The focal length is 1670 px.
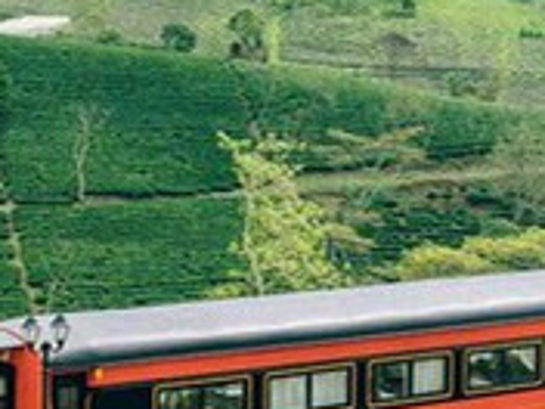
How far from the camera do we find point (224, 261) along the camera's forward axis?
50.9m

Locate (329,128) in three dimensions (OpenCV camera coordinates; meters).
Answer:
(2.12, -2.82, 61.95)

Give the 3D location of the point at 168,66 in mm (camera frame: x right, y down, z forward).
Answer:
(-4084, -5418, 65451)

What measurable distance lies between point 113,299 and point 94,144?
38.5ft

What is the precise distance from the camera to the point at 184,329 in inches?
813

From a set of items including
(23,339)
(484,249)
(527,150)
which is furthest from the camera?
(527,150)

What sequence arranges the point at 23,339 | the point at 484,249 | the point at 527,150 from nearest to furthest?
1. the point at 23,339
2. the point at 484,249
3. the point at 527,150

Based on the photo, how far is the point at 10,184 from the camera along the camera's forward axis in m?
54.3

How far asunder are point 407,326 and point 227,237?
30.7m

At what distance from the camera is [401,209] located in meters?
56.9

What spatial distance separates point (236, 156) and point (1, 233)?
787 cm

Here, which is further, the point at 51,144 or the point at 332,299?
the point at 51,144

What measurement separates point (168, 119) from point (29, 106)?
5.12 meters

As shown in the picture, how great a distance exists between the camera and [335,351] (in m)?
22.0

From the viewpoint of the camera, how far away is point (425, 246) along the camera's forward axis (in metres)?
52.0

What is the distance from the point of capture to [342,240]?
52339mm

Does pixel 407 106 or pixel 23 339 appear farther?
pixel 407 106

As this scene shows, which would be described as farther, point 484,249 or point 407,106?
point 407,106

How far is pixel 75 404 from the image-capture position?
19801mm

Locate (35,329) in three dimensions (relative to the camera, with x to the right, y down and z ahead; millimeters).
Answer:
(-2781, 1472, 19483)

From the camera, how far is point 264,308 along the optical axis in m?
22.2

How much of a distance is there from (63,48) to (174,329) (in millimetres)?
46528

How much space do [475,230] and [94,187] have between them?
12934 millimetres
